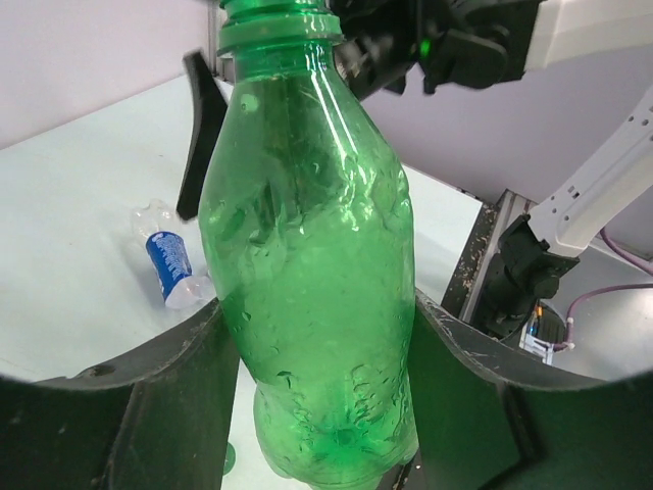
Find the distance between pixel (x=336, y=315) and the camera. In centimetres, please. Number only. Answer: 10.5
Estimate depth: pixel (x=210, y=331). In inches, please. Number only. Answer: 4.1
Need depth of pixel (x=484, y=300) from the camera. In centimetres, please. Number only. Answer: 58.0
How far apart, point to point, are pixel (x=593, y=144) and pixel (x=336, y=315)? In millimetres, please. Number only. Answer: 769
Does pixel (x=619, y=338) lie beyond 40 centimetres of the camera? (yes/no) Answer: Yes.
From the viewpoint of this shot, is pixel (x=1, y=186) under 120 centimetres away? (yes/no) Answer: Yes.
